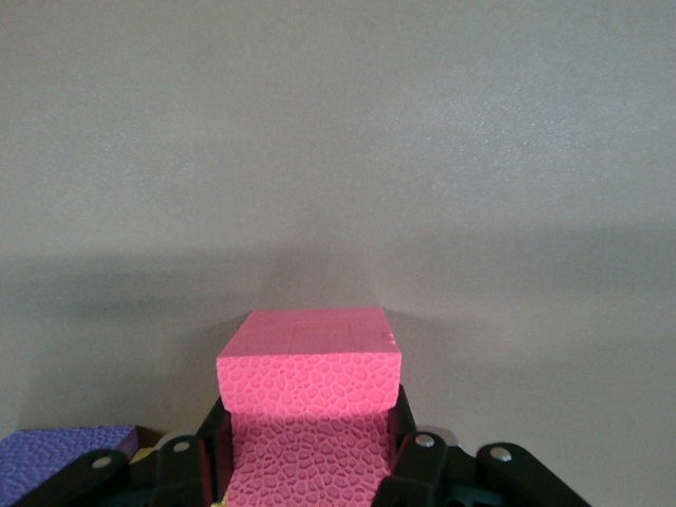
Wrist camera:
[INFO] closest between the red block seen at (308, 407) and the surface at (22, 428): The red block seen at (308, 407).
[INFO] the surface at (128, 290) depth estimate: 7.5 inches.
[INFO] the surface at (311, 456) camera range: 5.1 inches.
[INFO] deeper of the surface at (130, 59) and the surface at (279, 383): The surface at (130, 59).
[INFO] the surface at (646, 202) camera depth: 7.4 inches.
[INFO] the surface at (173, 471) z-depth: 4.0 inches.
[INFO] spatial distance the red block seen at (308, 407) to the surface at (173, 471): 1.8 inches.
